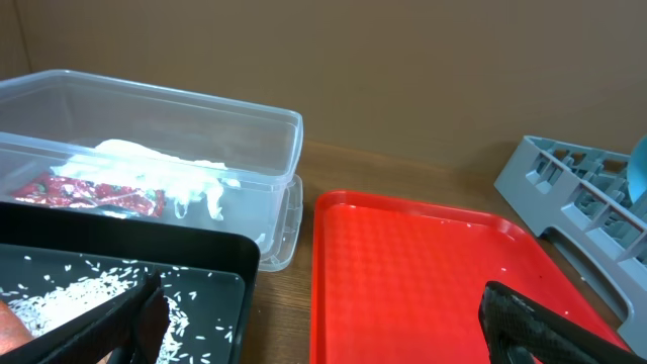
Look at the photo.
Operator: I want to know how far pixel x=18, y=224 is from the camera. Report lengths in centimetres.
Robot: 28.2 centimetres.
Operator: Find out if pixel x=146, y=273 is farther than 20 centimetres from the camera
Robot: Yes.
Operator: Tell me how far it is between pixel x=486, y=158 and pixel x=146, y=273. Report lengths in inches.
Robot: 22.7 inches.
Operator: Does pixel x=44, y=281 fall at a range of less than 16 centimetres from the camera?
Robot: No.
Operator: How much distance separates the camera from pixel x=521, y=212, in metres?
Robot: 0.512 metres.
